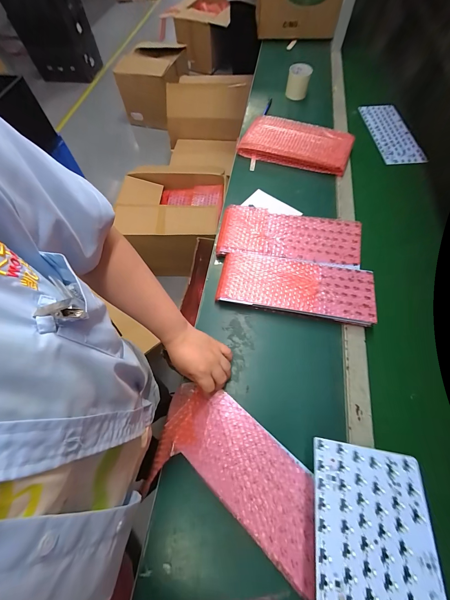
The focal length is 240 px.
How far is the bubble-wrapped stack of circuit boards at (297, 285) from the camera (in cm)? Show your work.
Edges: (219, 277), (376, 302)
Actual size ≈ 33.8 cm
Size in pixels = sqrt((376 - 219)^2 + (302 - 277)^2) = 159 px
Depth = focal length * actual size / size in pixels = 240 * 33.8 / 159 = 51.0 cm
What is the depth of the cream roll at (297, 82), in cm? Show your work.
Edges: (303, 62), (292, 100)
Actual size ≈ 14.3 cm
Size in pixels = sqrt((303 - 292)^2 + (100 - 62)^2) = 40 px
Depth = focal length * actual size / size in pixels = 240 * 14.3 / 40 = 85.8 cm
